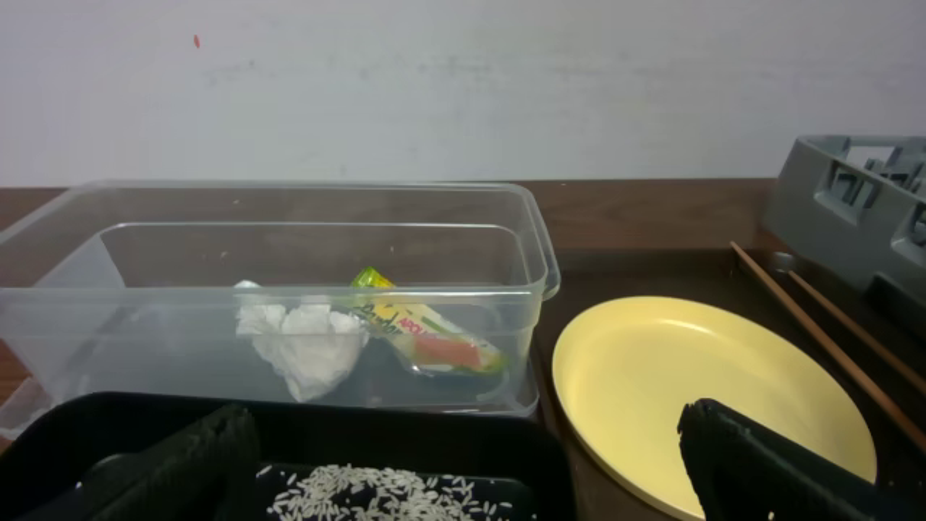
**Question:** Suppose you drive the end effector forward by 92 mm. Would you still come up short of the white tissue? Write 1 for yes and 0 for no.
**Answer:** 1

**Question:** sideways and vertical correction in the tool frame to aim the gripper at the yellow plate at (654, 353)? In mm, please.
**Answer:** 139 mm to the right and 141 mm down

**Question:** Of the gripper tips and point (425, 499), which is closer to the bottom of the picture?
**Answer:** point (425, 499)

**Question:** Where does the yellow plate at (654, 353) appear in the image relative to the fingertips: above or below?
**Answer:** above

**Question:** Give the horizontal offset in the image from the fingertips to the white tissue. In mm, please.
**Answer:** 85 mm to the left

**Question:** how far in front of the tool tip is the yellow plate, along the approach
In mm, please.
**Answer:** 210 mm

